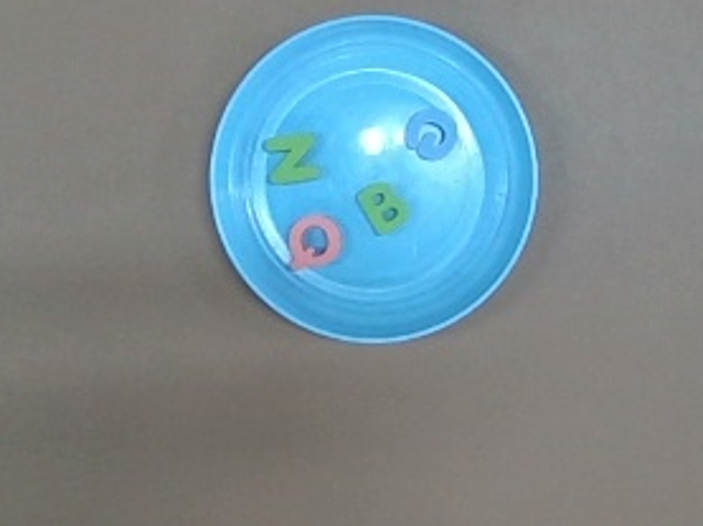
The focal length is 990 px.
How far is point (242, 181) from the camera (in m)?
0.606
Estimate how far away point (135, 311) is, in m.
0.623
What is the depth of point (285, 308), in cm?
60.6
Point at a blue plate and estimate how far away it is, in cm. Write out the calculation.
Pixel: (445, 268)
Opposite edges: (209, 179), (539, 179)
Size in pixels = 539 − 209 = 330 px
Real size ≈ 20.1 cm
Distance = focal length × real size / size in pixels = 990 × 20.1 / 330 = 60.3 cm
